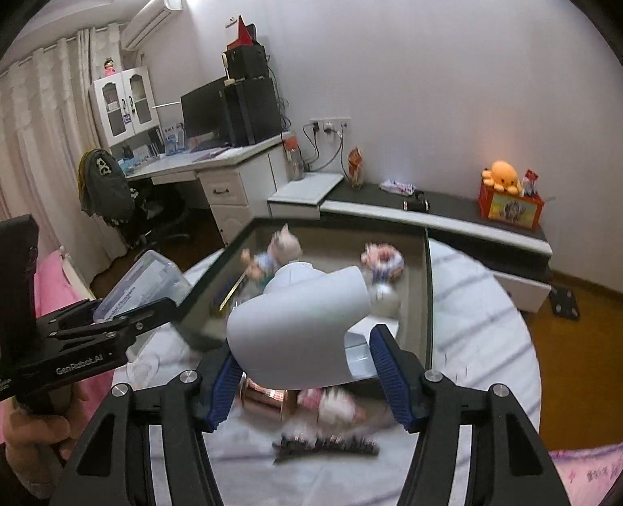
The spot at pixel (x=236, y=104) and the spot at pixel (x=157, y=90): which one is nearer to the camera?
spot at pixel (x=236, y=104)
depth from camera for the copper spool
(in centimeters) Leave out the unit. Answer 'can't see it' if you can't see it.
18.2
The spot at pixel (x=476, y=351) is how far from the black box at (x=429, y=296)? (in centimeters) Leave out the unit. Answer 'can't see it' if you can't see it.
8.7
Quick one: the spot at pixel (x=252, y=292) or the black hair clip, which is farther out from the camera? Answer 'can't see it' if you can't see it.
spot at pixel (x=252, y=292)
